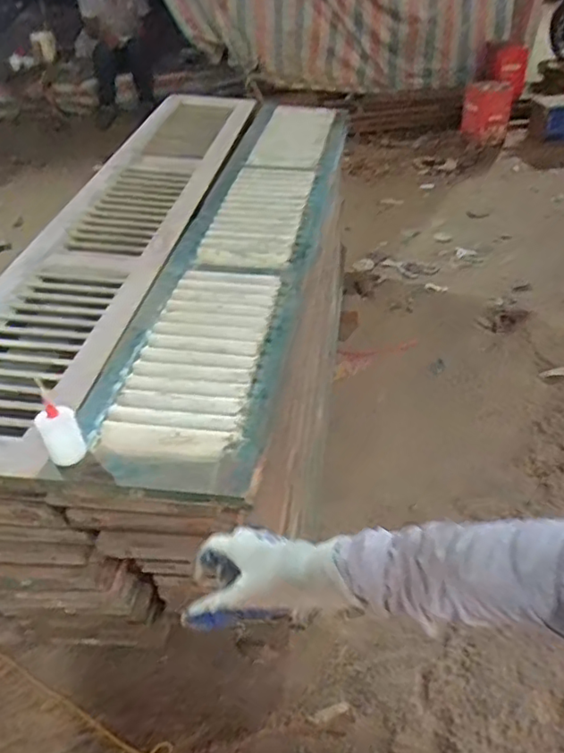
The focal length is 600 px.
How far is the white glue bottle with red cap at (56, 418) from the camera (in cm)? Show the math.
Edge pixels: (35, 377), (74, 464)
Actual span ≈ 14.8 cm
Span in the image = sqrt((74 - 35)^2 + (464 - 377)^2) = 95 px
Distance from the camera = focal length * actual span / span in the image = 600 * 14.8 / 95 = 93.5 cm
